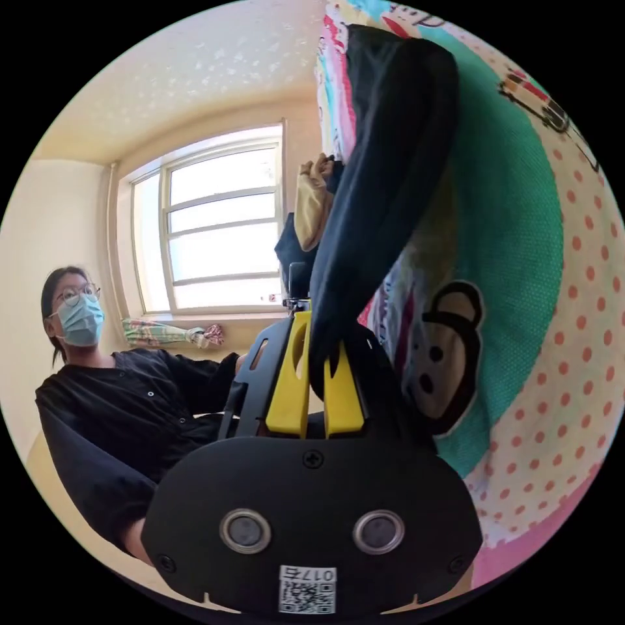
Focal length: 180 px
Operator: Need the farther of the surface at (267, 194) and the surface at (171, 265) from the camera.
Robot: the surface at (171, 265)
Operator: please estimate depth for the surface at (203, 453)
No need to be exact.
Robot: approximately 43 mm
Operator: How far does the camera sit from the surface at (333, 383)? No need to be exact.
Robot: approximately 75 mm
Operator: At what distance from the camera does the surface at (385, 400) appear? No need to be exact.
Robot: approximately 66 mm
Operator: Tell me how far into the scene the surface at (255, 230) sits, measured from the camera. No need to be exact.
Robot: approximately 1580 mm
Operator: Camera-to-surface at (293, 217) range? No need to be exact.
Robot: approximately 637 mm
